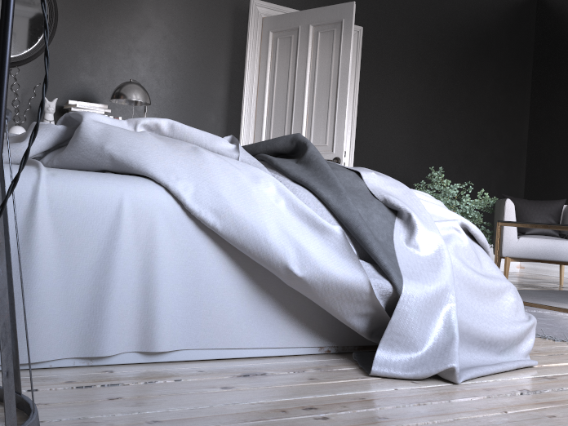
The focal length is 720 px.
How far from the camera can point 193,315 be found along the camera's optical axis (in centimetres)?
232

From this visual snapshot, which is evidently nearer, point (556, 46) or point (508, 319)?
point (508, 319)

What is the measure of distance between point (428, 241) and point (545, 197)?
694 centimetres

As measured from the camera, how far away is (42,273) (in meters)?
2.03

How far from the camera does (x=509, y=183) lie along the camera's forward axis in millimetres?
9051

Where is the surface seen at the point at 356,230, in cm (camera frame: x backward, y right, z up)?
(-243, 24, -6)

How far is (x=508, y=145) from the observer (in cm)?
902

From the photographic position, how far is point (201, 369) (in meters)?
2.23

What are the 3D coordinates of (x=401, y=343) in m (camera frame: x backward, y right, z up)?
(-2.36, 0.38, -0.42)

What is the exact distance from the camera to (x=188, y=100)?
21.4ft

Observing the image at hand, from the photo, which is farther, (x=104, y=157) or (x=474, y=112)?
(x=474, y=112)

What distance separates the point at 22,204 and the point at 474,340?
1.60 meters

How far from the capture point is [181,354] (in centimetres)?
231

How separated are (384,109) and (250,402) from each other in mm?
6296

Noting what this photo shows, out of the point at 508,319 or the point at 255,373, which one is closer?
the point at 255,373

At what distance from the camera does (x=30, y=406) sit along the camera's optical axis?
1575 millimetres

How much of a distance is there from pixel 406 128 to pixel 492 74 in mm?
1577

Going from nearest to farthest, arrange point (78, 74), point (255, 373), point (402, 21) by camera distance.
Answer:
point (255, 373), point (78, 74), point (402, 21)

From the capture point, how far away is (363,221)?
2.46 meters

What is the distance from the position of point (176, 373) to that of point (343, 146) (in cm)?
430

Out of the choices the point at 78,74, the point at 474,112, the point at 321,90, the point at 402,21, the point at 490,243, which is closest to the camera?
the point at 78,74

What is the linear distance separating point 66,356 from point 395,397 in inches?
37.5

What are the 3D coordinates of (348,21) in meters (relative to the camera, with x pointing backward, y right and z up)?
(-6.27, 0.56, 1.66)
